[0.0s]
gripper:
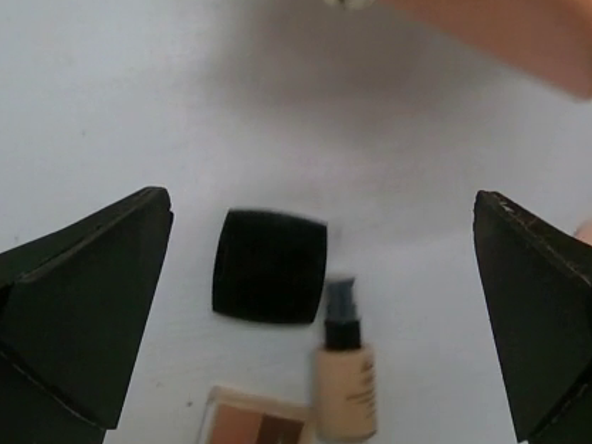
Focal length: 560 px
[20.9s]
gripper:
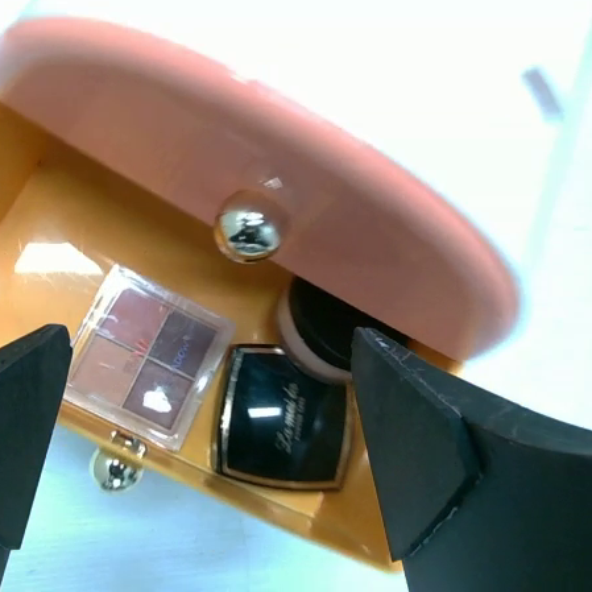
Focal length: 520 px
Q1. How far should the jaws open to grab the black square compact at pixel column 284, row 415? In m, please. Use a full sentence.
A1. Side to side, the width of the black square compact at pixel column 284, row 415 is about 0.065 meters.

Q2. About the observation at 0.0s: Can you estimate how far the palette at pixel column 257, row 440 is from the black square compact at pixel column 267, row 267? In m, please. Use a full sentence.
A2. From the black square compact at pixel column 267, row 267 to the palette at pixel column 257, row 440 it is 0.106 meters.

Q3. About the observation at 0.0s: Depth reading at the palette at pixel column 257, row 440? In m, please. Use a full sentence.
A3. The camera sees the palette at pixel column 257, row 440 at a depth of 0.336 meters.

